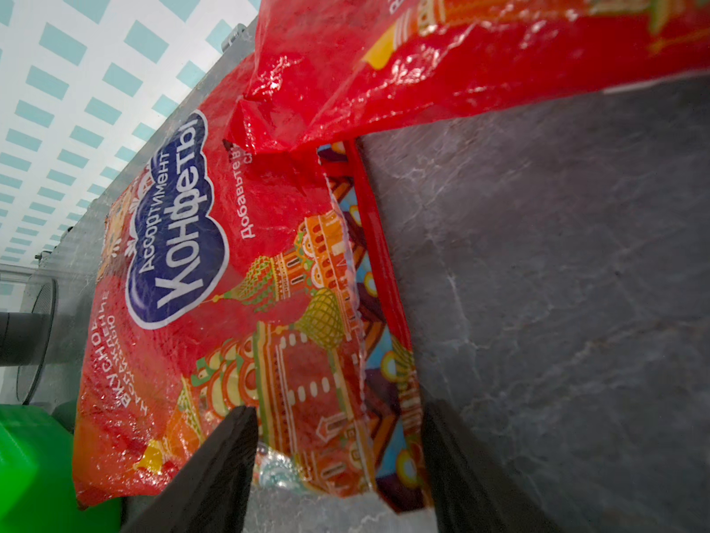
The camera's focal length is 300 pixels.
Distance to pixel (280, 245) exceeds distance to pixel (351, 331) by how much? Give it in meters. 0.028 m
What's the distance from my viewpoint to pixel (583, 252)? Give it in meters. 0.091 m
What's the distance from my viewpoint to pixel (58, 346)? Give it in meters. 0.401 m
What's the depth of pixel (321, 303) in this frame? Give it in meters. 0.111 m
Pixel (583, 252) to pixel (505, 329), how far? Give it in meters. 0.031 m
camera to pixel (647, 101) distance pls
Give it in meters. 0.089 m
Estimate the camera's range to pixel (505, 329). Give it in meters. 0.099 m
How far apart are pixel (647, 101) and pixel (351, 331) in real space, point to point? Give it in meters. 0.108 m
